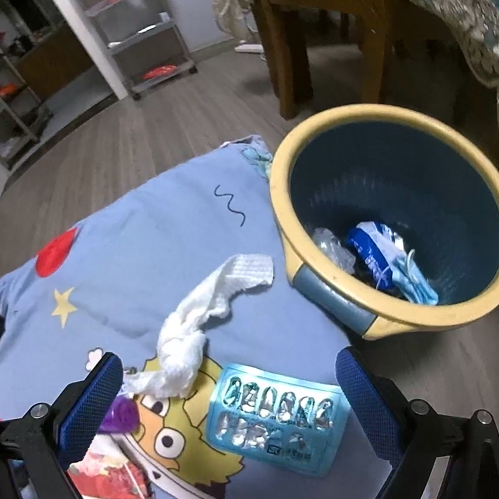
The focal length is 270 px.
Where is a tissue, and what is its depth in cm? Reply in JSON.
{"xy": [196, 334], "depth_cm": 18.7}
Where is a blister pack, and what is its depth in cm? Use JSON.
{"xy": [273, 421], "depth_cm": 16.0}
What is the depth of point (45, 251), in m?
0.30
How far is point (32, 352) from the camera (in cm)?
26.0
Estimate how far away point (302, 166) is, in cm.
25.2
